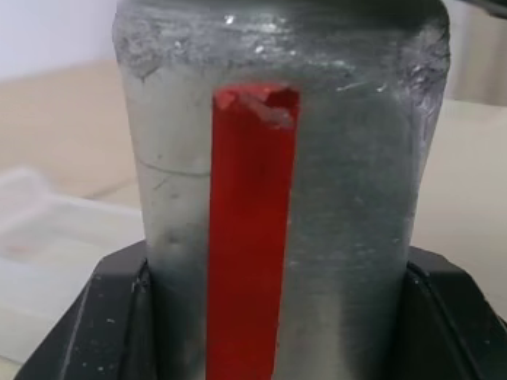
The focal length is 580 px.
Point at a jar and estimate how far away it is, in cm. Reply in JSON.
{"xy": [276, 267], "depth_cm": 6.7}
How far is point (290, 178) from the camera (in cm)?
6.3
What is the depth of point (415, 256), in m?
0.09
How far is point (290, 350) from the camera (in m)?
0.07
